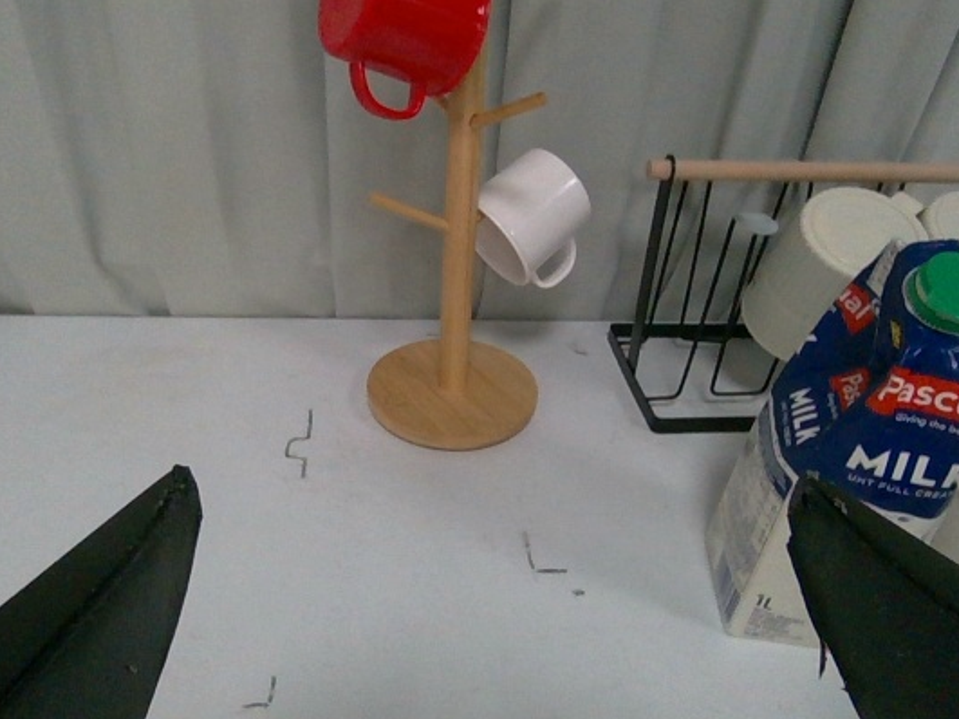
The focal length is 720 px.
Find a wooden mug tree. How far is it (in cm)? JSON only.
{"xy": [448, 391], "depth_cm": 53.0}
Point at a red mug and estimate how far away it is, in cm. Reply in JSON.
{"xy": [405, 8], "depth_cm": 35.5}
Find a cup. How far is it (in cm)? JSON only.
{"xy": [533, 205], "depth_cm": 46.9}
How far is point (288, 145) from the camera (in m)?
0.531
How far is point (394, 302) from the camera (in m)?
0.626
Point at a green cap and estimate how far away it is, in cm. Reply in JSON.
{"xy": [950, 288], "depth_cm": 26.9}
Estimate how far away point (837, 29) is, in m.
0.511
